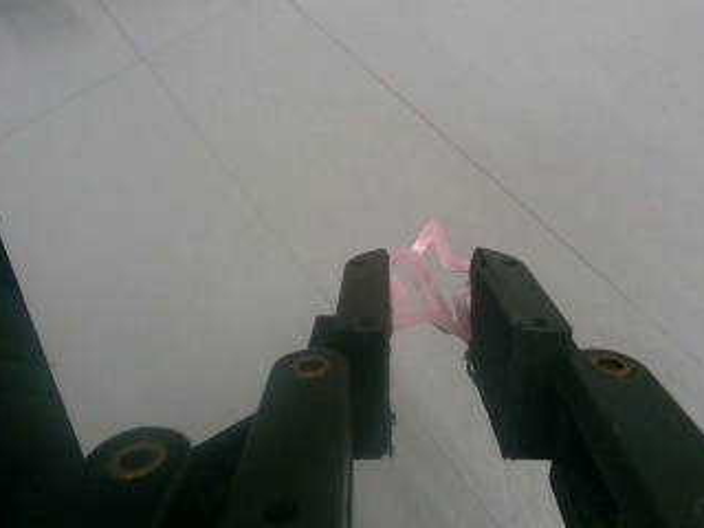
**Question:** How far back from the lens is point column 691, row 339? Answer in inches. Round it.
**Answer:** 7 inches

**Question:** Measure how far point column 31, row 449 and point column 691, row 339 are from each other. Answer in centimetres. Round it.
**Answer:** 25 centimetres

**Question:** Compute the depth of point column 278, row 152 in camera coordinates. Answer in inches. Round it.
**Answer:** 9 inches

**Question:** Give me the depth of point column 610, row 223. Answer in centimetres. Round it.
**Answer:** 19 centimetres

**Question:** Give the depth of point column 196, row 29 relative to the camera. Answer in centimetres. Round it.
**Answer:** 30 centimetres

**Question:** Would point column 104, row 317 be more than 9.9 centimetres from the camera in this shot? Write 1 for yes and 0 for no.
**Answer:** 1

